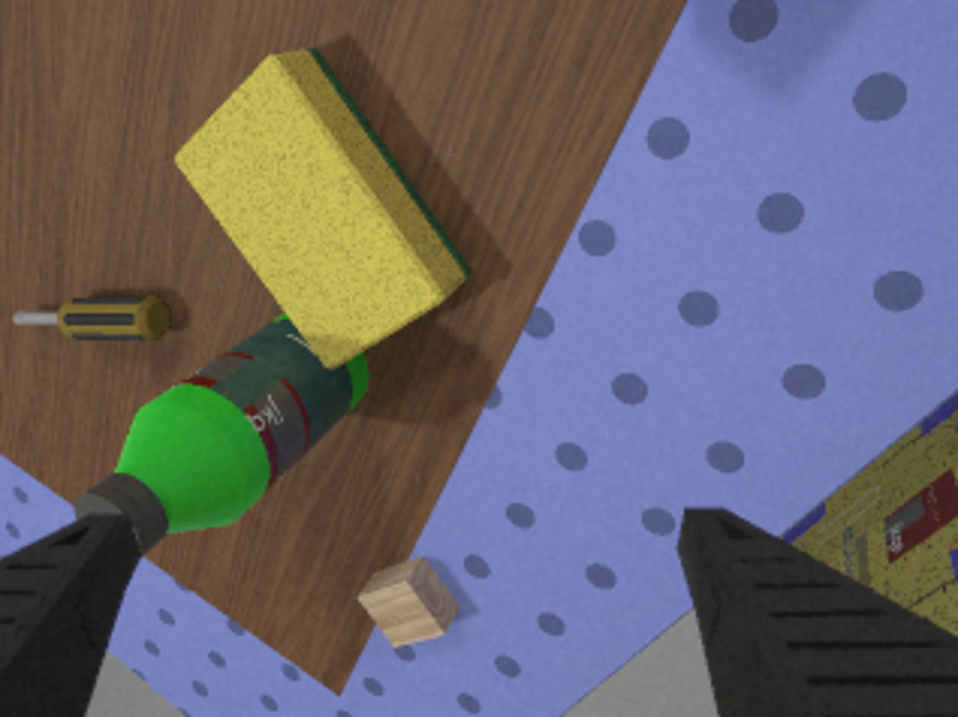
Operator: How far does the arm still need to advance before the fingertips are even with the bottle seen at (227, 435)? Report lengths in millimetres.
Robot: about 134 mm
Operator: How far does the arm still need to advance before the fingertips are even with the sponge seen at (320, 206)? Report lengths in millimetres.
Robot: about 193 mm
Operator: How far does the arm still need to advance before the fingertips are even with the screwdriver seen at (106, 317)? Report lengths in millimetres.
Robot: about 246 mm
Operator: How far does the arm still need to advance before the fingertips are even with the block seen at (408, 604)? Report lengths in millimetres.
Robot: about 167 mm
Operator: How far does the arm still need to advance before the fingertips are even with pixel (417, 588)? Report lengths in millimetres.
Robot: about 169 mm
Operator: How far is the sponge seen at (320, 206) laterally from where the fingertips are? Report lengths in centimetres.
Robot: left 4.9 cm
